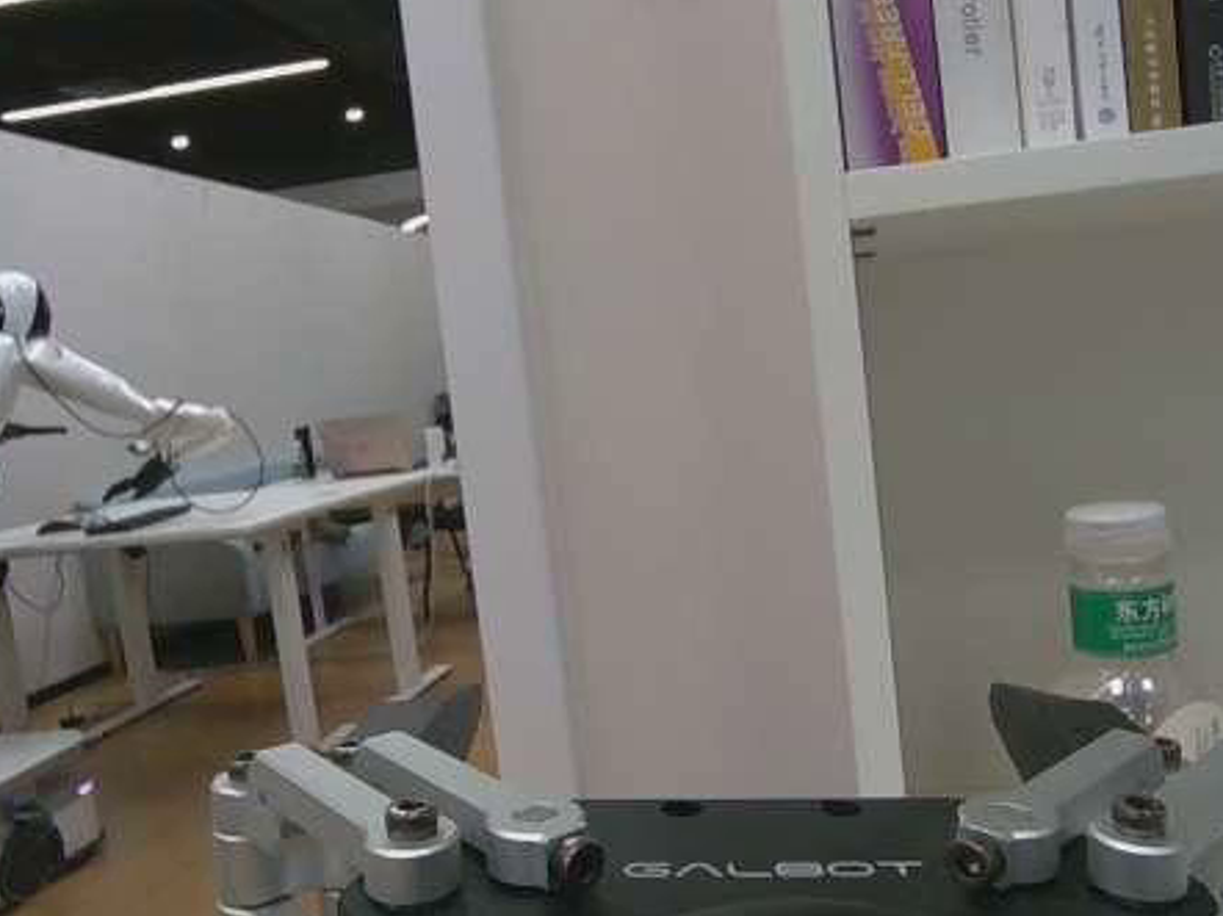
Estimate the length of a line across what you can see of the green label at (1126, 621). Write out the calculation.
True size ≈ 4.0 cm
Opposite edges: (1072, 621), (1177, 621)
Size in pixels = 1177 - 1072 = 105 px
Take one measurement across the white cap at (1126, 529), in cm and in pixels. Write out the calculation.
True size ≈ 3.9 cm
Opposite edges: (1066, 529), (1169, 529)
Size in pixels = 1169 - 1066 = 103 px
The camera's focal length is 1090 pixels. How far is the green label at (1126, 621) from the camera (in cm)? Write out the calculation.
Depth = focal length · true size / size in pixels = 1090 · 4.0 / 105 = 41.5 cm
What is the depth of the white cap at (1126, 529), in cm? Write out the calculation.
Depth = focal length · true size / size in pixels = 1090 · 3.9 / 103 = 41.3 cm
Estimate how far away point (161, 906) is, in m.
2.311
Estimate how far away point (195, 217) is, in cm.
508.1
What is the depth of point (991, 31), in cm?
44.8
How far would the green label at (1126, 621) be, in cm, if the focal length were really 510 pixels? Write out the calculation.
Depth = focal length · true size / size in pixels = 510 · 4.0 / 105 = 19.4 cm
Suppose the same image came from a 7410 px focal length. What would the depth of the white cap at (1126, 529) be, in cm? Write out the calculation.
Depth = focal length · true size / size in pixels = 7410 · 3.9 / 103 = 280.6 cm
